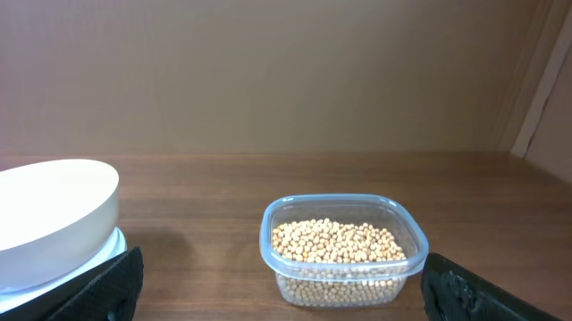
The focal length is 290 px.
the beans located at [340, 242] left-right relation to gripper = right
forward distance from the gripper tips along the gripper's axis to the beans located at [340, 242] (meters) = 0.168
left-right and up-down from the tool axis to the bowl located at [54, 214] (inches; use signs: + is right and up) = -11.1, -5.3
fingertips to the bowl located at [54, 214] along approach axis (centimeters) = 21.8
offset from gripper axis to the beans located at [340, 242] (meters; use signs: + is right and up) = 0.058, -0.134
